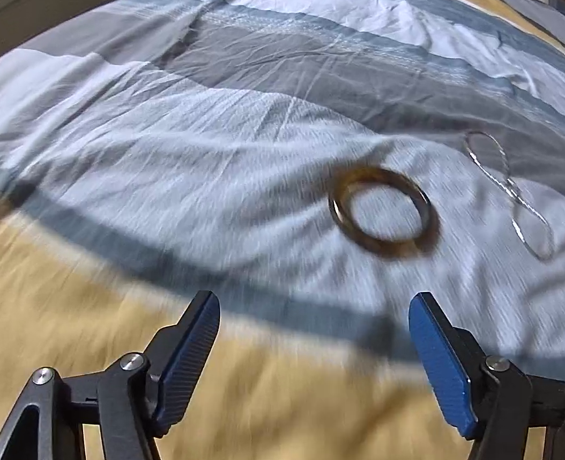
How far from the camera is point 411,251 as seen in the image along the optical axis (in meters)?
0.204

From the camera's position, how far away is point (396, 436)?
135 mm

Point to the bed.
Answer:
(39,327)

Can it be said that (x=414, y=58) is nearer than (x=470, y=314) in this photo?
No

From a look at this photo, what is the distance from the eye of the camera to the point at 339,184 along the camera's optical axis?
230mm

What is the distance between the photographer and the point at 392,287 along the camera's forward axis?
0.188m

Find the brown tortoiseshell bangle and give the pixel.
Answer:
(383, 214)

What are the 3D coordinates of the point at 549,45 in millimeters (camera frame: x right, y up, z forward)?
(880, 609, 702)

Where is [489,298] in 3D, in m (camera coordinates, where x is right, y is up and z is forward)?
(0.135, -0.047, 0.185)

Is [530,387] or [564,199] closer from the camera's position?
[530,387]

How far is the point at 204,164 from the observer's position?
0.754ft

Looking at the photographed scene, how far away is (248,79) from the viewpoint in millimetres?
308

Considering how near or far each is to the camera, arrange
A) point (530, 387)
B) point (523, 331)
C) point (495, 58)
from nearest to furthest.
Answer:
point (530, 387) < point (523, 331) < point (495, 58)

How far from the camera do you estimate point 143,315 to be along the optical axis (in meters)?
0.167

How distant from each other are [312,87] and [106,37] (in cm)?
31.7

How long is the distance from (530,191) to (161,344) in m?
0.322

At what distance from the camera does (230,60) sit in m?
0.331

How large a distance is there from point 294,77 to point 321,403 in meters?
0.296

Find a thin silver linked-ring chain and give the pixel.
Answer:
[511, 193]

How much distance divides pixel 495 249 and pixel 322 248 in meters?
0.131
